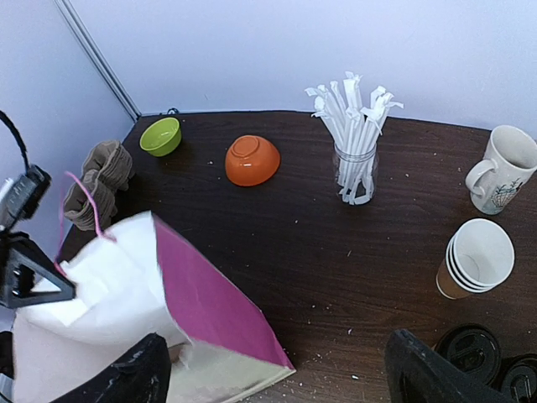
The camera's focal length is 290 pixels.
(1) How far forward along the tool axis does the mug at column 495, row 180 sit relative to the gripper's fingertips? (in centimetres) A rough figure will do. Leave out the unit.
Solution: 26
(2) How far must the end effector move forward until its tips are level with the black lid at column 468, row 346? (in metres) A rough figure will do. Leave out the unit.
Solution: 0.09
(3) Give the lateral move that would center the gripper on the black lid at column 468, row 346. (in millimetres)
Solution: 213 to the right
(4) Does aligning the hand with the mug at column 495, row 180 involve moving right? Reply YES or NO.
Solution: YES
